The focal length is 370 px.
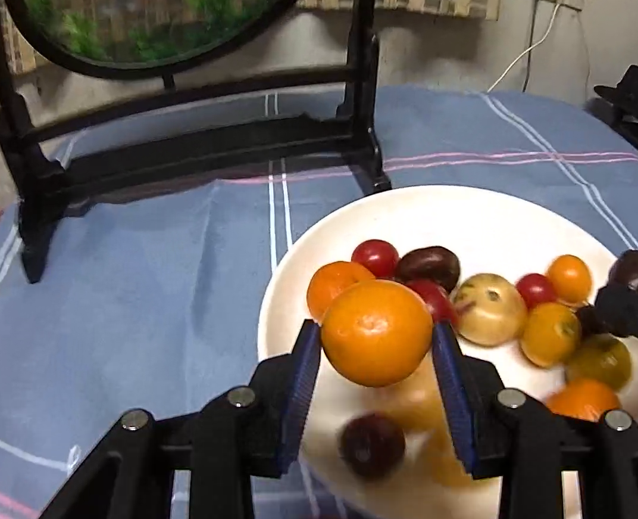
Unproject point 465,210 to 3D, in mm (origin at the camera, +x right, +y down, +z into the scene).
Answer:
(115, -38, 270)

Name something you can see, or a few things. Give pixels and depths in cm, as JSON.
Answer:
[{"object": "dark purple fruit", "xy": [428, 267], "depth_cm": 20.5}, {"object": "round orange tangerine", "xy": [376, 333], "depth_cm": 10.7}, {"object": "pale yellow spotted fruit", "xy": [487, 308], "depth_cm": 18.9}, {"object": "small red fruit", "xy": [375, 257], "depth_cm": 22.5}, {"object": "dark red plum", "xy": [371, 444], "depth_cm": 14.2}]

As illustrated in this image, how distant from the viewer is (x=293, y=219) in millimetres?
308

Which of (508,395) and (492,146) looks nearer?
(508,395)

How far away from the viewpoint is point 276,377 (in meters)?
0.094

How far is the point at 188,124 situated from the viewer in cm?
41.7

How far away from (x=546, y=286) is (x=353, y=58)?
0.798ft

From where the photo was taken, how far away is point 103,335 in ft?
0.722

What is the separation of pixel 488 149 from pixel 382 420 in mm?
326

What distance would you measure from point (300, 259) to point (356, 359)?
5.08 inches

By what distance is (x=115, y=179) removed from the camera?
307mm

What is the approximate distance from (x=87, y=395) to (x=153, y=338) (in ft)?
0.203

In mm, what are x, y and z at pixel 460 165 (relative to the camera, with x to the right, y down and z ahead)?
(141, -94, 339)

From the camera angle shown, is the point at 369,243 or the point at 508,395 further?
the point at 369,243

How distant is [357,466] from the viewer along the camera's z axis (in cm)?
14.1

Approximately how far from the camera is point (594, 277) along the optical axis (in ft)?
0.708

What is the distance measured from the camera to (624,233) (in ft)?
0.836

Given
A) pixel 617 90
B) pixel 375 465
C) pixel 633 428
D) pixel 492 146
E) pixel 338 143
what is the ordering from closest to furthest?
pixel 633 428 → pixel 375 465 → pixel 338 143 → pixel 492 146 → pixel 617 90
